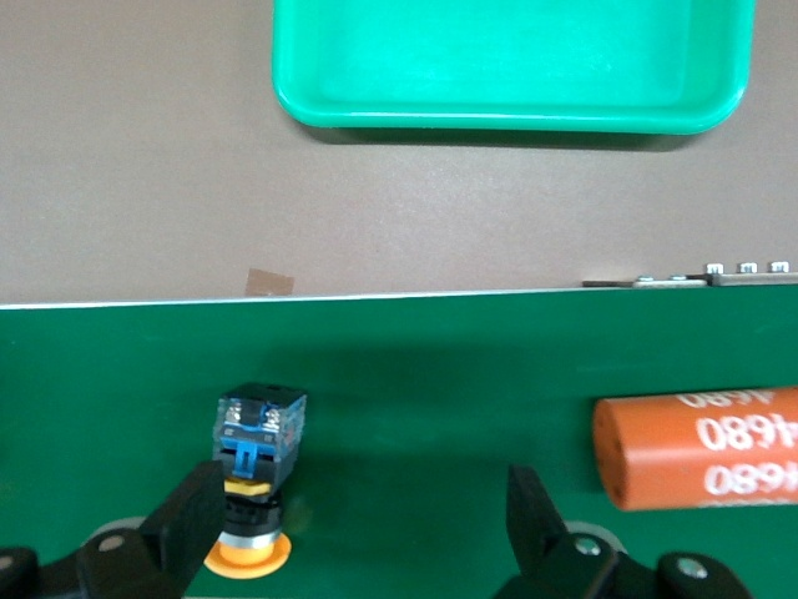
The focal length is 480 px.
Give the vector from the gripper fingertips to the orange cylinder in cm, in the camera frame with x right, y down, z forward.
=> (13.7, -0.1, 2.7)
